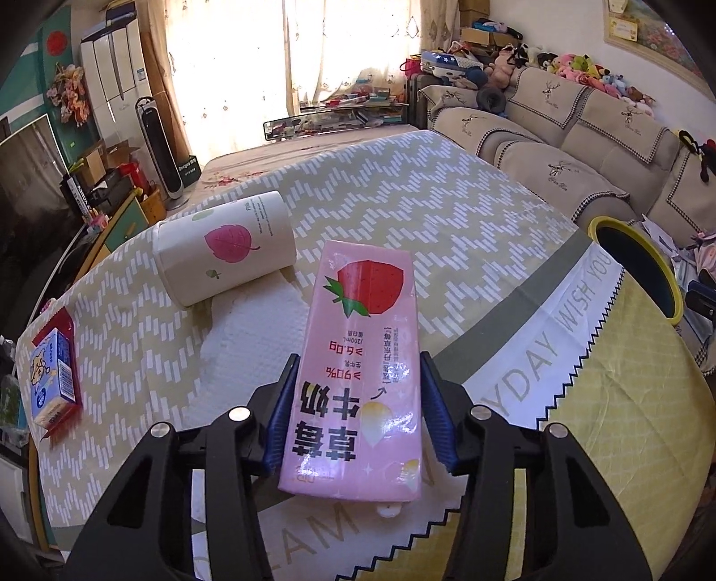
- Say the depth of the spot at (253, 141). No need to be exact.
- about 213 centimeters
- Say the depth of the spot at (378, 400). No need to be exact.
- about 8 centimeters
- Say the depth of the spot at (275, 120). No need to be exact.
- about 195 centimeters
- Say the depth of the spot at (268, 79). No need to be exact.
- about 179 centimeters
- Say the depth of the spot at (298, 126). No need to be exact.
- about 198 centimeters
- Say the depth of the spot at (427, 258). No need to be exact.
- about 19 centimeters
